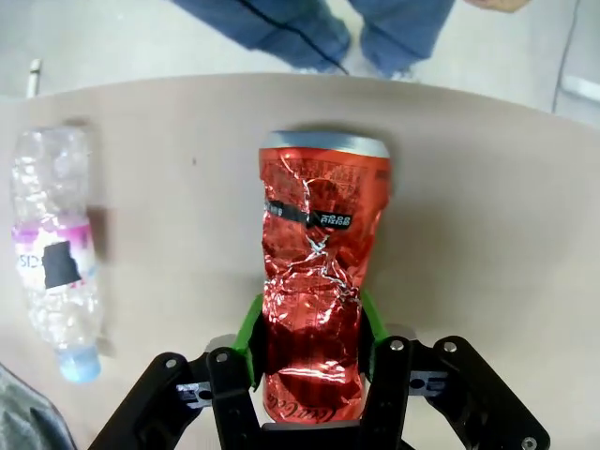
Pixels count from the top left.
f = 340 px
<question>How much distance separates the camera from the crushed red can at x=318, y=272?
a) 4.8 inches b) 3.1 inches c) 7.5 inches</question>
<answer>a</answer>
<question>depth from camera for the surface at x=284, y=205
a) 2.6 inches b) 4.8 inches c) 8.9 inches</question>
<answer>b</answer>
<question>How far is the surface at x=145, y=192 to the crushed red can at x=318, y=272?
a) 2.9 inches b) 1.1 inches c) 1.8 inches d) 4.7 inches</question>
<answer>d</answer>
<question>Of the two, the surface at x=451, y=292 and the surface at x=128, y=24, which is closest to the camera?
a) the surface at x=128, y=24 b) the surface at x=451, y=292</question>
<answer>b</answer>
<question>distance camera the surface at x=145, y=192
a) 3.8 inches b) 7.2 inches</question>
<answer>b</answer>
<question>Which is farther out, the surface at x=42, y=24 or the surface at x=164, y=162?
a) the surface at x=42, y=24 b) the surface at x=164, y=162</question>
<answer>a</answer>
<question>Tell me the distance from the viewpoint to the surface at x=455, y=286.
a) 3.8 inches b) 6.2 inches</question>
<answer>b</answer>
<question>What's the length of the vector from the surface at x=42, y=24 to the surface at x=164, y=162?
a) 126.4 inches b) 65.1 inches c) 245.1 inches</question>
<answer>b</answer>
